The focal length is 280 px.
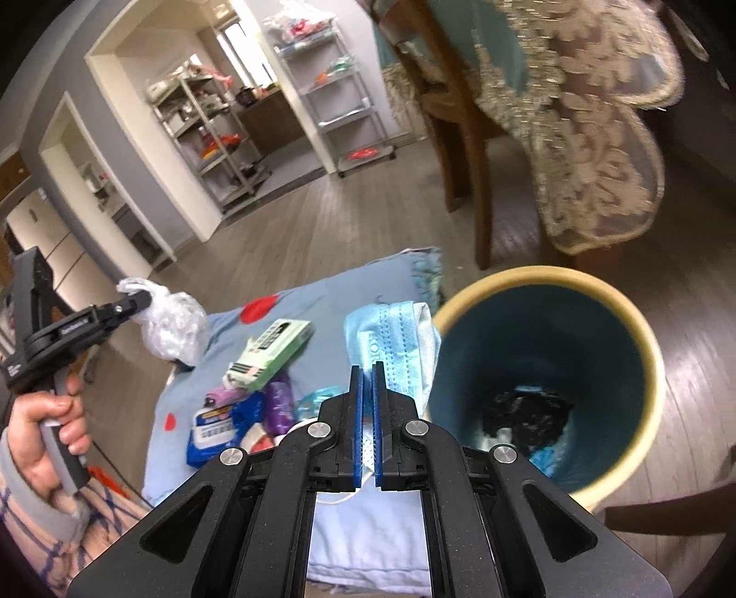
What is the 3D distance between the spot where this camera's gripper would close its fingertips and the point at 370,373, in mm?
8

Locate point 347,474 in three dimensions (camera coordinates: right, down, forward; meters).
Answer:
(-0.006, 0.046, 0.067)

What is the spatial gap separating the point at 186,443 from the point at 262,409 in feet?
0.65

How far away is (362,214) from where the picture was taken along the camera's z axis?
3.582 ft

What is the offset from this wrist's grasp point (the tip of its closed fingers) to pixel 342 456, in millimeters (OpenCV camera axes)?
(-9, 7, -57)

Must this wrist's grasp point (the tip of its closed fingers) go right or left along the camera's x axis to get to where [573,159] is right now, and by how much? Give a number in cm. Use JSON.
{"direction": "right", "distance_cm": 17.9}

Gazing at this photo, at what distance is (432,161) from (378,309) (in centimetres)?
130.5

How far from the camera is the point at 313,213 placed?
130.4 centimetres

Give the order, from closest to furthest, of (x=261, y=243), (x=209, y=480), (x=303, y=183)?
(x=209, y=480)
(x=261, y=243)
(x=303, y=183)

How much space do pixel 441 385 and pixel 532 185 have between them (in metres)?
0.87

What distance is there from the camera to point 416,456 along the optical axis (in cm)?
7.1

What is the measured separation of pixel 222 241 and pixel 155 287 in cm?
170.5

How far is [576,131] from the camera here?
154mm

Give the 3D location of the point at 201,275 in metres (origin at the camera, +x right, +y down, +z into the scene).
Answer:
(-0.992, -0.168, 1.462)

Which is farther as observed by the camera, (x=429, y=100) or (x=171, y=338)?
(x=429, y=100)

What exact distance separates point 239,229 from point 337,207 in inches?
33.14

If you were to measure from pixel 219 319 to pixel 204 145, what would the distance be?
2397mm

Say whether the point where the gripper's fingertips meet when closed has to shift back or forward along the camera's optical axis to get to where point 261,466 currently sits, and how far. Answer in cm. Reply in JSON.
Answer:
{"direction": "back", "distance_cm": 6.1}

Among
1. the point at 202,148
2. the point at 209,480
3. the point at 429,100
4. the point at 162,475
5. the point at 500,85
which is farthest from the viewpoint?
the point at 202,148

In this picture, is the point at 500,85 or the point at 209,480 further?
the point at 500,85

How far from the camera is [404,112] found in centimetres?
78.9

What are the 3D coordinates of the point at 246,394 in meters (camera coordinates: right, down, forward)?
(-0.154, 0.114, 0.321)

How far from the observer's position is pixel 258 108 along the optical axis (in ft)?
8.66

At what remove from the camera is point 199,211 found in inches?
74.06

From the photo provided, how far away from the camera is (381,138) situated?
1443 mm

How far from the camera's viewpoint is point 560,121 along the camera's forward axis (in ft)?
0.53

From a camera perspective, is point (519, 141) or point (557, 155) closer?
point (557, 155)
